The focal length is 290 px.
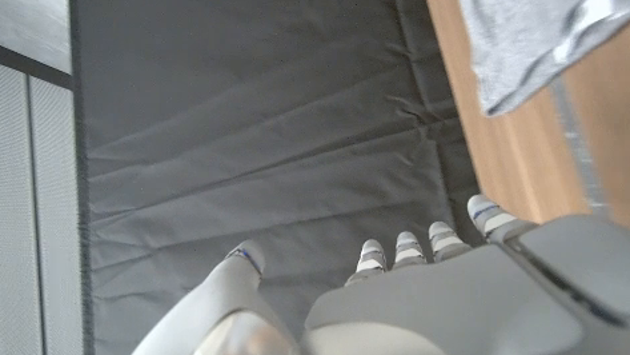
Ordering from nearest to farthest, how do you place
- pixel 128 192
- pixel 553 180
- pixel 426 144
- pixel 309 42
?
pixel 553 180
pixel 426 144
pixel 309 42
pixel 128 192

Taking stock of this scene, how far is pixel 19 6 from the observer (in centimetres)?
109.4

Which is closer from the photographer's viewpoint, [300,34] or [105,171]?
[300,34]

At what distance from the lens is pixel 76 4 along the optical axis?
0.780 metres

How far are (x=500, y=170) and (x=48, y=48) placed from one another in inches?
67.10

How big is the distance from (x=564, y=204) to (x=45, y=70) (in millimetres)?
1799

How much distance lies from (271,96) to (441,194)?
34.2 cm

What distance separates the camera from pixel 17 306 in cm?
95.0

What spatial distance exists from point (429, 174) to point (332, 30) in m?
0.294

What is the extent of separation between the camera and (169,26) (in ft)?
2.198

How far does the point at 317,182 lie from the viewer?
518 millimetres

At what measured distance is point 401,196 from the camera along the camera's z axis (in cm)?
47.5

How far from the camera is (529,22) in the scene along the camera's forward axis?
199 mm

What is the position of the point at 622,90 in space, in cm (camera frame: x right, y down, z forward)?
(15.6, -4.0, 15.2)

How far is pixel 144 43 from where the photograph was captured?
68.6 centimetres

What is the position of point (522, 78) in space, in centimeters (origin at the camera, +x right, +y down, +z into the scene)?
(15.6, -6.8, 22.5)

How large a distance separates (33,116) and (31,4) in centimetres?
37.0

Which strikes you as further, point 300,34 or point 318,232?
point 300,34

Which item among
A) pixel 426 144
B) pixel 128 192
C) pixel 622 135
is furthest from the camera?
pixel 128 192

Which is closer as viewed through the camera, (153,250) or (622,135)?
(622,135)

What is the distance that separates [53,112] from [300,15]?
4.130 ft

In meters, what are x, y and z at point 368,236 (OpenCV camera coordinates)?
(0.088, 0.091, 0.481)

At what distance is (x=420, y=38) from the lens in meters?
0.501
